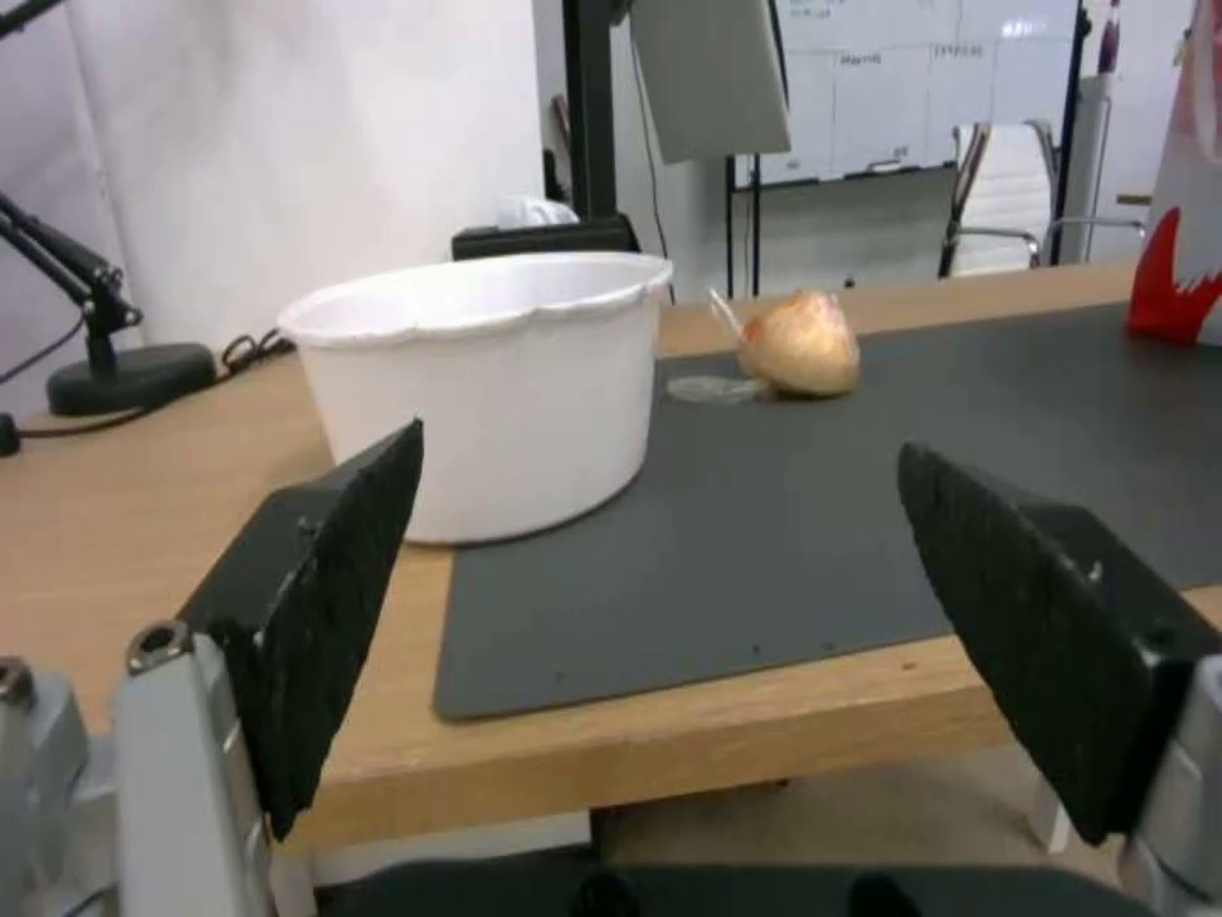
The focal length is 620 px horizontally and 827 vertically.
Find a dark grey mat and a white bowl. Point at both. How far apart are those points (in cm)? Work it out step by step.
Dark grey mat: pixel (789, 535), depth ≈ 31.5 cm
White bowl: pixel (491, 383), depth ≈ 29.0 cm
Offset across the image ≈ 15.7 cm
Depth offset = 31.5 − 29.0 = 2.5 cm
Total distance = √(offset across the image² + depth offset²) = √(15.7² + 2.5²) = 15.9 cm
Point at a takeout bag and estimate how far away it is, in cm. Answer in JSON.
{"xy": [1190, 205], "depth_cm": 48.5}
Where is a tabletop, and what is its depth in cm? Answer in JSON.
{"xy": [140, 535], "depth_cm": 37.2}
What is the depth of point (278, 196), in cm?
77.3
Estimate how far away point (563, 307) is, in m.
0.29
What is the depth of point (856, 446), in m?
0.40
